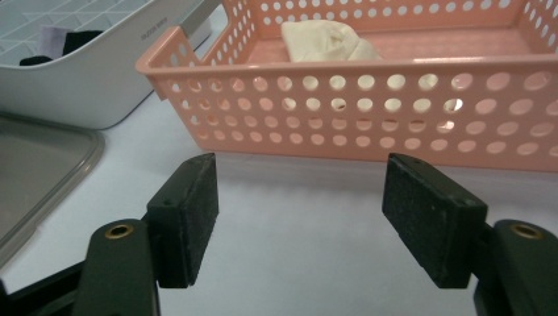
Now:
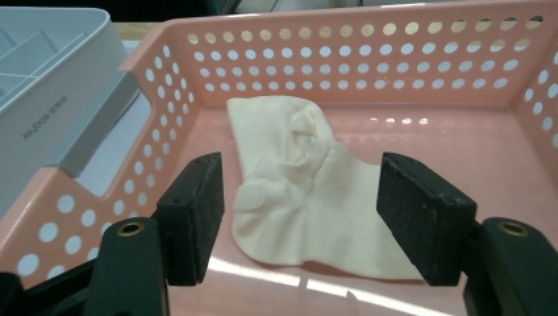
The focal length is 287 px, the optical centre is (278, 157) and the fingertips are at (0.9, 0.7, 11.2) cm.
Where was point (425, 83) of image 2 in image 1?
[440, 7]
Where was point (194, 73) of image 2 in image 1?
[256, 7]
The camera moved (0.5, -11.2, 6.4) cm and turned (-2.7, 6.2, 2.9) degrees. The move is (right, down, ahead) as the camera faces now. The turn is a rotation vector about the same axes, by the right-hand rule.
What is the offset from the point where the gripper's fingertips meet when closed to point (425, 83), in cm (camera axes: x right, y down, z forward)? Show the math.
In image 1: (440, 7)
Lens distortion: small
Without the rotation = (440, 7) rotated by (2.7, -6.2, -2.9) degrees = (397, -9)
Shift in y = -9 - 83 = -92 px
Pixels from centre = -9 - 157 = -166 px
Depth = (focal length * move down - pixels from centre * move ahead) / shift = (287 * (-11.2) - (-166) * 6.4) / (-92) = (-3214.4 - (-1062.4)) / (-92) = -2152 / (-92) = 23.4 cm
Right of the camera = (x - centre x) * depth / focal length = (425 - 278) * 23.4 / 287 = 12.0 cm
Down from the camera = (y - centre y) * depth / focal length = (83 - 157) * 23.4 / 287 = -6.0 cm
From the fingertips = (right, down, depth) - fingertips = (12.0, -6.0, 23.4) - (0.9, 0.7, 11.2) = (11.1, -6.7, 12.2) cm
Would the fingertips close on that exact spot? no
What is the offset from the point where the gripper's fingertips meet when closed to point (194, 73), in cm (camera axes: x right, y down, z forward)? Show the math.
In image 1: (256, 7)
Lens distortion: small
Without the rotation = (256, 7) rotated by (2.7, -6.2, -2.9) degrees = (215, -11)
Shift in y = -11 - 73 = -84 px
Pixels from centre = -11 - 157 = -168 px
Depth = (focal length * move down - pixels from centre * move ahead) / shift = (287 * (-11.2) - (-168) * 6.4) / (-84) = (-3214.4 - (-1075.2)) / (-84) = -2139.2 / (-84) = 25.5 cm
Right of the camera = (x - centre x) * depth / focal length = (194 - 278) * 25.5 / 287 = -7.5 cm
Down from the camera = (y - centre y) * depth / focal length = (73 - 157) * 25.5 / 287 = -7.5 cm
From the fingertips = (right, down, depth) - fingertips = (-7.5, -7.5, 25.5) - (0.9, 0.7, 11.2) = (-8.4, -8.2, 14.3) cm
Would the fingertips close on that exact spot? no
